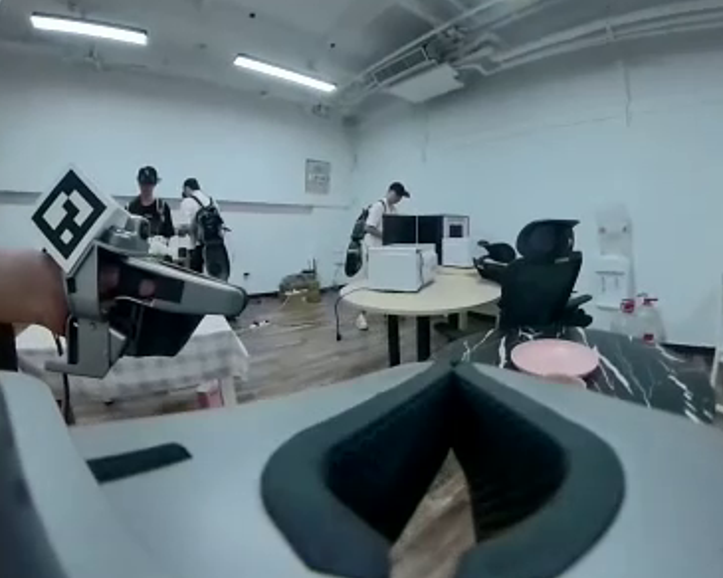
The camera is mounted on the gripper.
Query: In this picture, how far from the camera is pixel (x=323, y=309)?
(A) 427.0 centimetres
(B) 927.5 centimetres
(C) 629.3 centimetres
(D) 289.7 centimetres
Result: (A)
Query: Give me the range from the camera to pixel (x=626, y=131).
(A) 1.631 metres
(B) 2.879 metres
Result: (A)
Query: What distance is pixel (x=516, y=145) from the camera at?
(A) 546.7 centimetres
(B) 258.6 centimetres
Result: (B)
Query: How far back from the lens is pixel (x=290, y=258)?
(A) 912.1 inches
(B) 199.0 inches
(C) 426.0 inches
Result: (B)
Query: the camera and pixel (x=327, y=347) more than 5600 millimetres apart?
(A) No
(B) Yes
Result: (A)
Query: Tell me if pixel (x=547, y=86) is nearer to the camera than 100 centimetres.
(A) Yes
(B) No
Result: (B)
